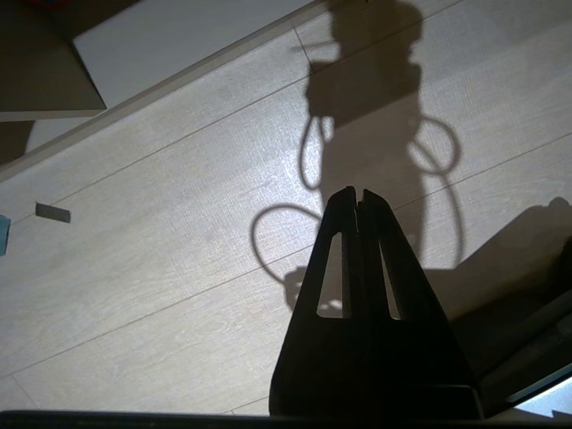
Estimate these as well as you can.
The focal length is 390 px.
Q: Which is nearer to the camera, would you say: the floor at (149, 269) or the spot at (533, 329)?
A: the spot at (533, 329)
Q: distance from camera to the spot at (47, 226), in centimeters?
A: 56.2 centimeters
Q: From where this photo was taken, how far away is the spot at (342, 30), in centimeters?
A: 44.7 centimeters
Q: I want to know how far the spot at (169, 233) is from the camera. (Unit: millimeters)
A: 543 millimeters
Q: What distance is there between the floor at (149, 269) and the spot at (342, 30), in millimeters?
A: 403 millimeters
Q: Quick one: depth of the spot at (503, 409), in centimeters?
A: 29.4 centimeters
